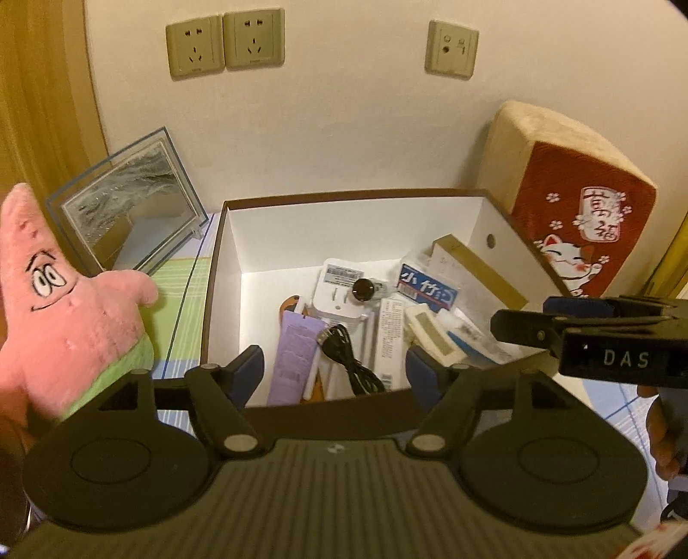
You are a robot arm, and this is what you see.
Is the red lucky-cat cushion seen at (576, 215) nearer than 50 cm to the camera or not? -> yes
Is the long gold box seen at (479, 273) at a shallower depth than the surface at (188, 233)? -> yes
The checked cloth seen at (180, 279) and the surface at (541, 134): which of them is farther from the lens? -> the checked cloth seen at (180, 279)
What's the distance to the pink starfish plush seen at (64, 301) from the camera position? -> 20.4 cm
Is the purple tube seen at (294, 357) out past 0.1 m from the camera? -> yes
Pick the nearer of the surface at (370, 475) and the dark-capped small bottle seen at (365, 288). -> the surface at (370, 475)
